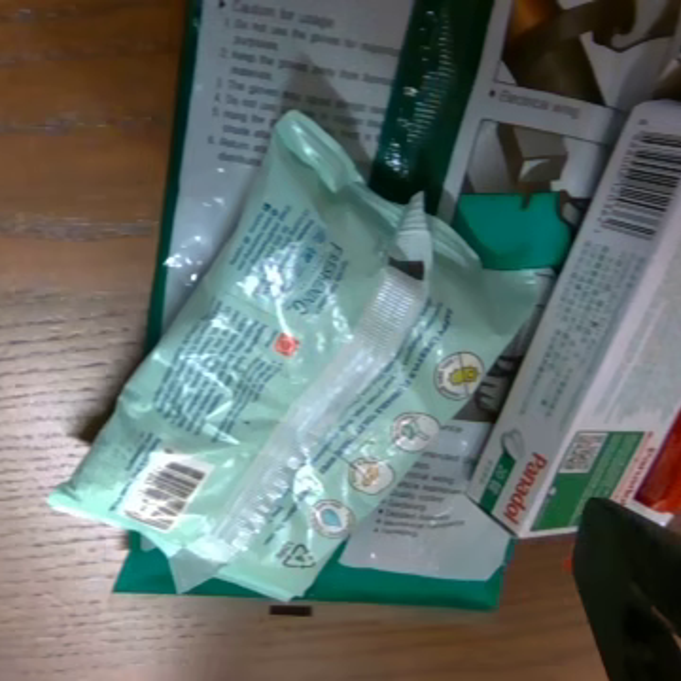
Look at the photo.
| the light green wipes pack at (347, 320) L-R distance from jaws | Right 0.9 inches. |
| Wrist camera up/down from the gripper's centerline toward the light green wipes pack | Up. |
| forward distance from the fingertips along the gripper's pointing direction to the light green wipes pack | 2.6 inches. |
